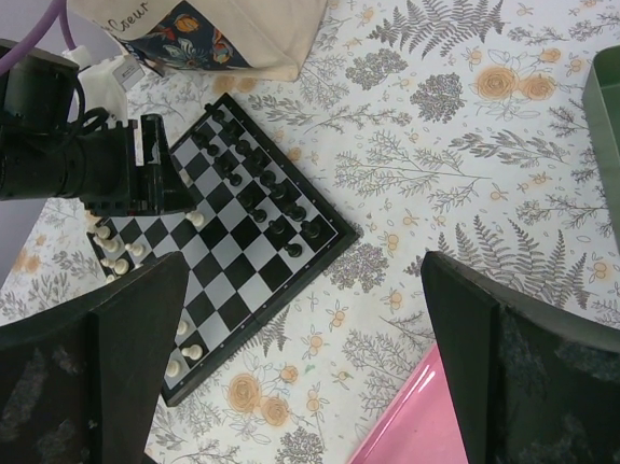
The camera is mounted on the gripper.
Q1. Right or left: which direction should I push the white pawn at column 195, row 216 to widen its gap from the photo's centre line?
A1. Left.

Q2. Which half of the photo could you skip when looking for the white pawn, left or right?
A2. Right.

